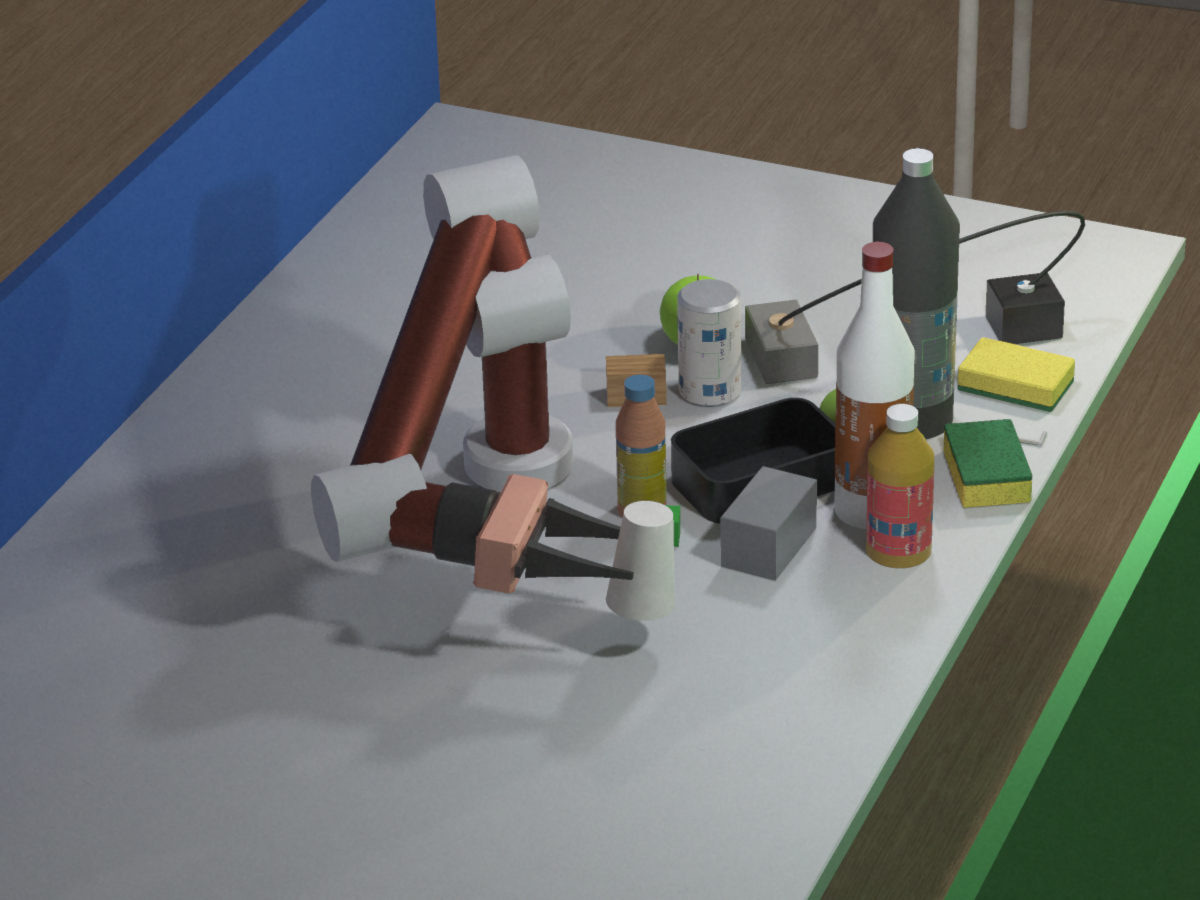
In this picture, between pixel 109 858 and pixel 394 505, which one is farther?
pixel 394 505

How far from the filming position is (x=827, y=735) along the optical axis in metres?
3.307

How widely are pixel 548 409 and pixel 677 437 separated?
13.5 cm

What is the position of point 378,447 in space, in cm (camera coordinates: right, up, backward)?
(-21.2, 0.2, -342.7)

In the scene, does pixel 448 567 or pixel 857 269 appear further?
pixel 857 269

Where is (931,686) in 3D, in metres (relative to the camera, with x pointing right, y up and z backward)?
(0.312, -0.223, -3.377)

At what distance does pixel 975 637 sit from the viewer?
453.7 centimetres

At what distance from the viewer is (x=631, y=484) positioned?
3579mm

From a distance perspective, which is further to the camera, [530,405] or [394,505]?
[530,405]

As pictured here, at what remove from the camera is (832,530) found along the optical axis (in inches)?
141.11

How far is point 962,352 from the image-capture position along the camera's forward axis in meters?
3.859

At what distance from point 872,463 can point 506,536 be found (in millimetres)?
381

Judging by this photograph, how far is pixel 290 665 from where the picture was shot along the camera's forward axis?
341.8 centimetres

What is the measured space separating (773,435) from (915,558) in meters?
0.259

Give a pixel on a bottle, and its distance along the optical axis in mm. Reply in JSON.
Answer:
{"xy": [640, 445], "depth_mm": 3551}

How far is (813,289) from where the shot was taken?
13.049ft

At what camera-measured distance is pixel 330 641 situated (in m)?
3.448

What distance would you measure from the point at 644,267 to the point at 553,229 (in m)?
0.137
